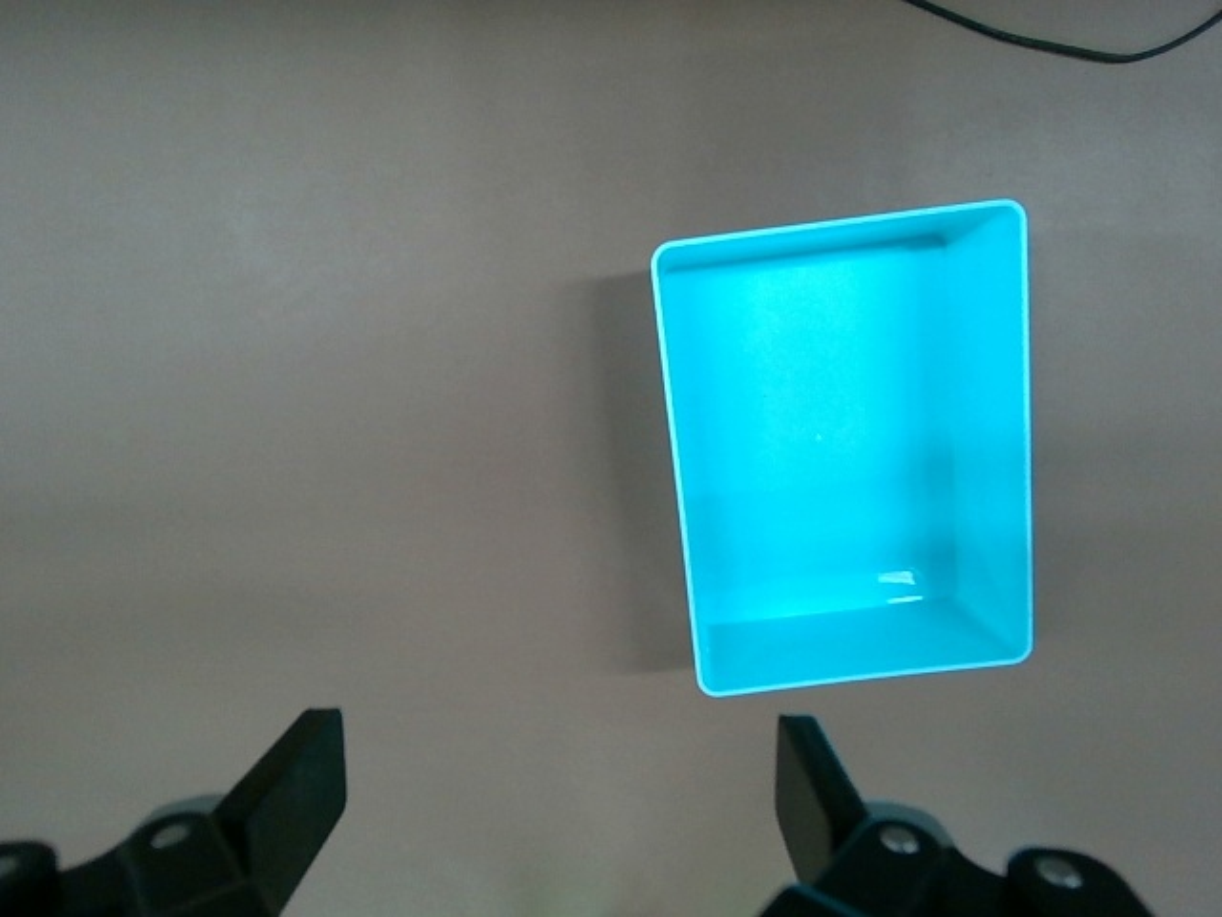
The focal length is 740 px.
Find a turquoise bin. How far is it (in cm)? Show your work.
Pixel: (846, 377)
Endpoints: (675, 468), (1030, 429)
Span in pixels = sqrt((1030 - 675)^2 + (468 - 429)^2) = 357 px
True span: about 25.7 cm
Depth = focal length * true span / span in pixels = 740 * 25.7 / 357 = 53.3 cm
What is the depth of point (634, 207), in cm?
56.8
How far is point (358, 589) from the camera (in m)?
0.632
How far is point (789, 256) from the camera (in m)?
0.571
